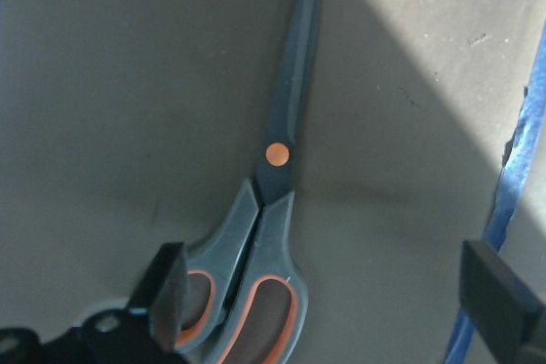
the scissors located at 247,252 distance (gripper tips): 5.2cm
